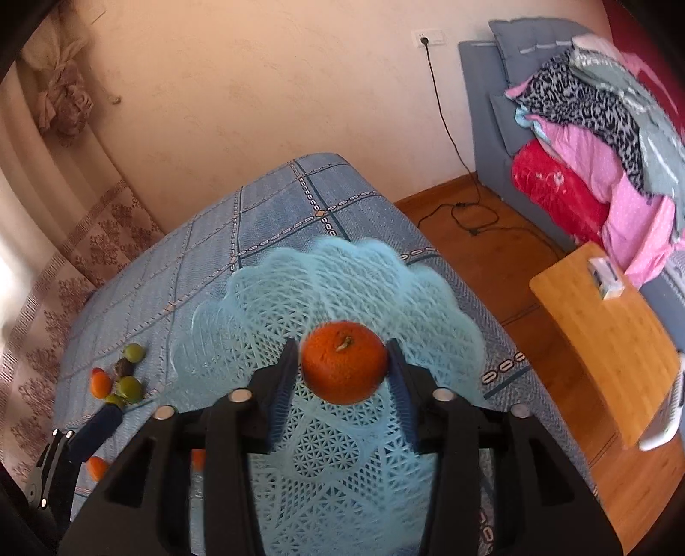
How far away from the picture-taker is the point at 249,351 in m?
0.20

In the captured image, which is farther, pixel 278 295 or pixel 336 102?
pixel 336 102

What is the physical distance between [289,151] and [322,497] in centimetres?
118.0

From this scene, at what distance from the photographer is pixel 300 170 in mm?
433

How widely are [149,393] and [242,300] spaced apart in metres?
0.19

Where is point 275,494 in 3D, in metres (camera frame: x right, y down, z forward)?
(-0.041, 0.137, 0.124)

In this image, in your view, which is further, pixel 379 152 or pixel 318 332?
pixel 379 152

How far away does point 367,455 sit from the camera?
0.14 meters

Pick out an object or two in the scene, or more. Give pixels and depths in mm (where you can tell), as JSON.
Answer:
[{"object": "wooden floor", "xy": [492, 265], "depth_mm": 1020}, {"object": "light-blue lattice basket", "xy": [342, 291], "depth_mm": 197}, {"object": "bamboo tabletop", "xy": [607, 342]}, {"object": "grey sofa", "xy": [483, 107], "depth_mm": 947}, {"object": "mandarin", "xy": [344, 367], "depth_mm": 96}]

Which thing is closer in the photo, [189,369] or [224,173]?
[189,369]

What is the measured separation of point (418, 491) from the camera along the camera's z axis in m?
0.10

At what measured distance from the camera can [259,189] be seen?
0.45 metres

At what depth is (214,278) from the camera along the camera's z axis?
315 mm

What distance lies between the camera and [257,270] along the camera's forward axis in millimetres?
202

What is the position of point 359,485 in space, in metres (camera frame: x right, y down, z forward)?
(0.012, 0.120, 0.120)

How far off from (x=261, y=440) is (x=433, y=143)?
1.45m

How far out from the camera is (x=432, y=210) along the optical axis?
4.457 ft

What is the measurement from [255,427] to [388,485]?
3.86 inches
